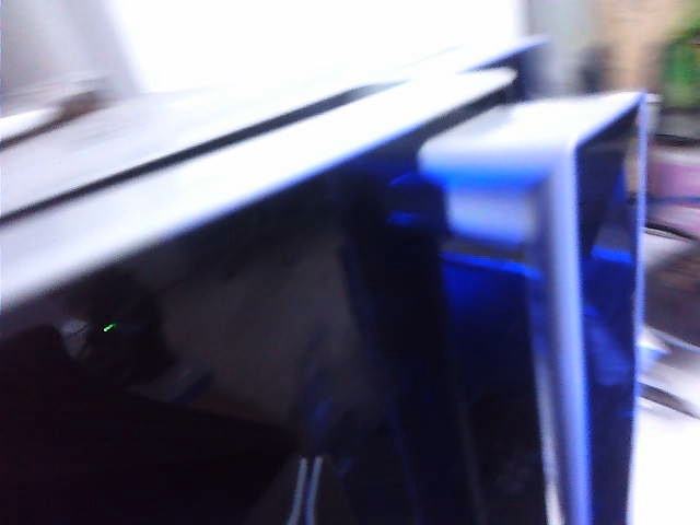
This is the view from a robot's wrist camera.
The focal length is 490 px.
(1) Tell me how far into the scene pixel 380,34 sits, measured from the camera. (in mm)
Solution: 601mm
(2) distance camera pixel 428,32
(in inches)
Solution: 25.5in
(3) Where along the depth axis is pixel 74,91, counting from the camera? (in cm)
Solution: 29.4cm
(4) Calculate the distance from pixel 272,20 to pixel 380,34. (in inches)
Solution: 5.8in
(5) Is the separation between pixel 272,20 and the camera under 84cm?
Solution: yes
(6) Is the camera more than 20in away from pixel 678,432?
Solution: no
